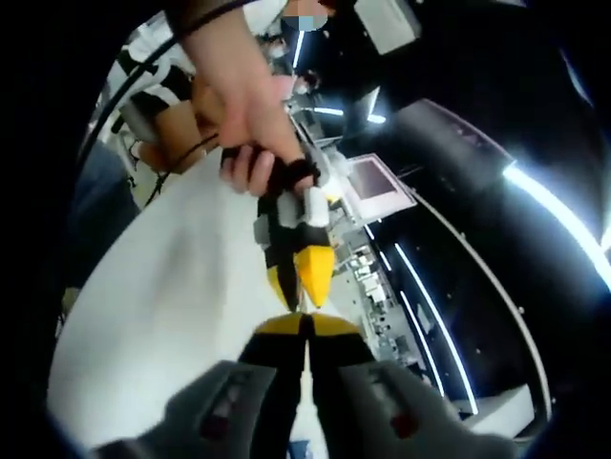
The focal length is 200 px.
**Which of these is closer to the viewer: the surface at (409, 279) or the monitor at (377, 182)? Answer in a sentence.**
I'd say the monitor at (377, 182).

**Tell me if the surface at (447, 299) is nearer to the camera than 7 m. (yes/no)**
yes

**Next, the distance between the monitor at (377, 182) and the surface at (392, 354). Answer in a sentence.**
It's about 5.04 m.

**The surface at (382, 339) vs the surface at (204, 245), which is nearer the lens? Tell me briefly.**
the surface at (204, 245)

